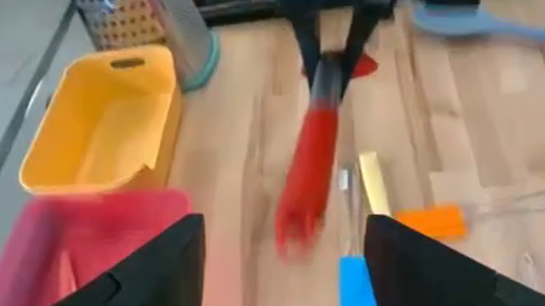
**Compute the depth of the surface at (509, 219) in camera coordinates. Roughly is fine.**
The distance between the lens and the surface at (509, 219) is 42 cm.

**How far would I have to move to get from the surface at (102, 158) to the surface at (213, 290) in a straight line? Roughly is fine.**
The estimated distance from the surface at (213, 290) to the surface at (102, 158) is 24 cm.

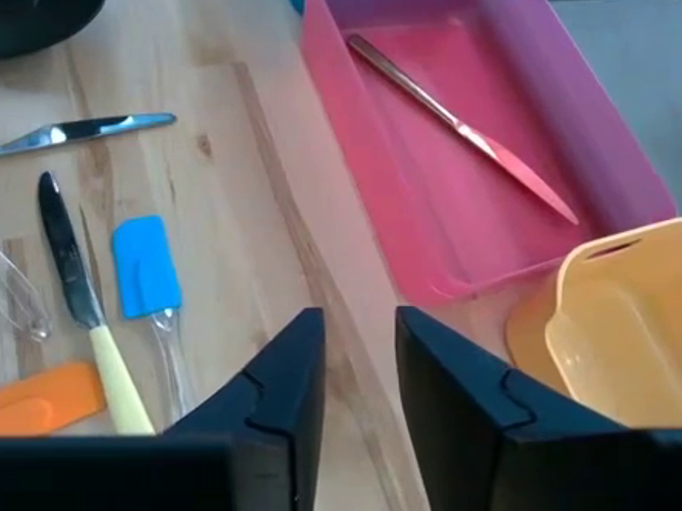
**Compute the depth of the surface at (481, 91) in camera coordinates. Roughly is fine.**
The distance between the lens and the surface at (481, 91) is 42 cm.

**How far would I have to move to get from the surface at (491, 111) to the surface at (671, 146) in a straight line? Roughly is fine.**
The estimated distance from the surface at (671, 146) to the surface at (491, 111) is 174 cm.

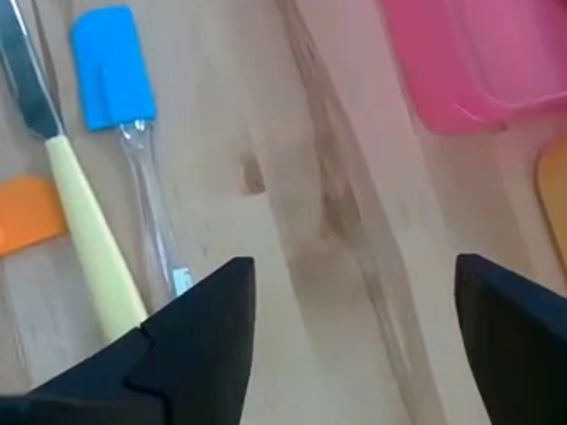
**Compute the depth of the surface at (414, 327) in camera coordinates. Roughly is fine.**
The distance between the lens and the surface at (414, 327) is 27 cm.

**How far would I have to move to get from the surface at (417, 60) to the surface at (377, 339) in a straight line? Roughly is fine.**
The estimated distance from the surface at (377, 339) to the surface at (417, 60) is 14 cm.

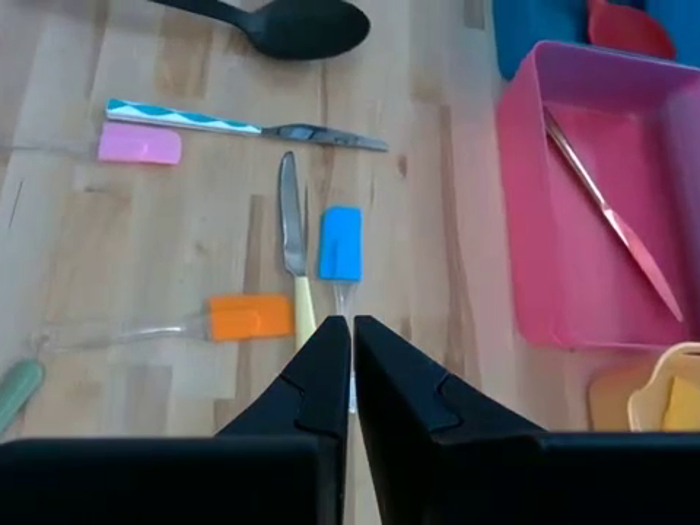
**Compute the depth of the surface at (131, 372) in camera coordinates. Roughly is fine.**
The distance between the lens and the surface at (131, 372) is 31 cm.

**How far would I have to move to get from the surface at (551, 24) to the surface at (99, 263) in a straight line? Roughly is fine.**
The estimated distance from the surface at (99, 263) to the surface at (551, 24) is 49 cm.

